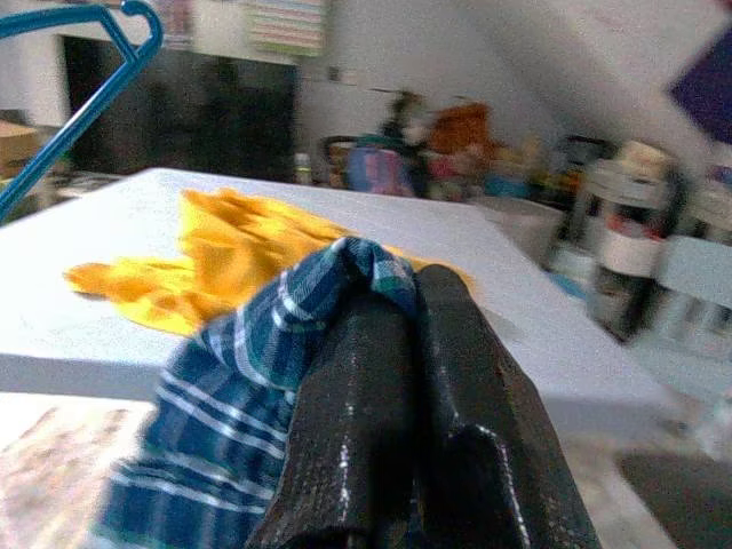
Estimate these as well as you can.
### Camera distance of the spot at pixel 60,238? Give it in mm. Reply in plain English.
From the lens, the spot at pixel 60,238 is about 603 millimeters away.

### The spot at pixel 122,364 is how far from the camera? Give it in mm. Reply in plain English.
The range from the camera to the spot at pixel 122,364 is 369 millimeters.

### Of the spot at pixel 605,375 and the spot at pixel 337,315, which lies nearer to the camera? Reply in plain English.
Between the spot at pixel 605,375 and the spot at pixel 337,315, the one that comes first in depth is the spot at pixel 337,315.

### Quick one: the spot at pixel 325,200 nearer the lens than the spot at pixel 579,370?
No

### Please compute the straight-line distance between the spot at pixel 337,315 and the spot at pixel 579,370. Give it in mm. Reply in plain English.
A string stretched from the spot at pixel 337,315 to the spot at pixel 579,370 would measure 431 millimeters.

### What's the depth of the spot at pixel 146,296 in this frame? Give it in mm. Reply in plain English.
Judging by eye, the spot at pixel 146,296 is 449 millimeters from the camera.

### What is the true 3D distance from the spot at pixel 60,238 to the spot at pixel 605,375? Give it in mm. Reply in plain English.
From the spot at pixel 60,238 to the spot at pixel 605,375 it is 664 millimeters.

